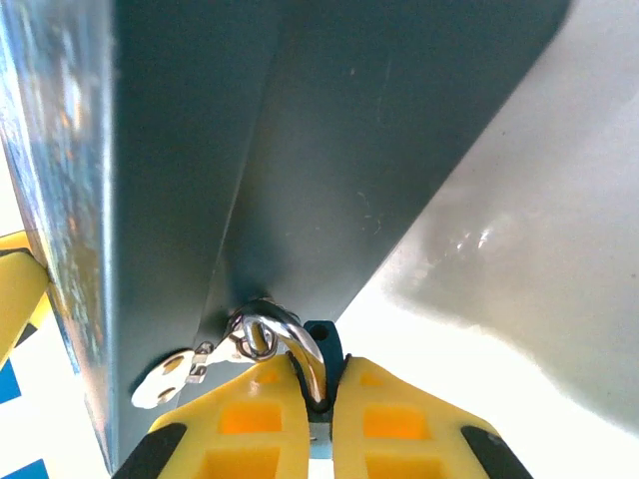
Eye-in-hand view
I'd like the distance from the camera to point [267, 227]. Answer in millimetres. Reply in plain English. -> I'd estimate 68 mm.
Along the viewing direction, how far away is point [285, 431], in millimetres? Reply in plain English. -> Close to 62 mm.
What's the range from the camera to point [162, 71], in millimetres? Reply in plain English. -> Estimated at 39 mm.
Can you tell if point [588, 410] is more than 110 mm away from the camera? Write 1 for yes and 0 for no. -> 0
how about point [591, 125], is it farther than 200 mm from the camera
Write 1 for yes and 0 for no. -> 0
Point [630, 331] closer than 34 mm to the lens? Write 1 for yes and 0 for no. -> 0
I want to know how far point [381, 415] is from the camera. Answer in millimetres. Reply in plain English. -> 71 mm.
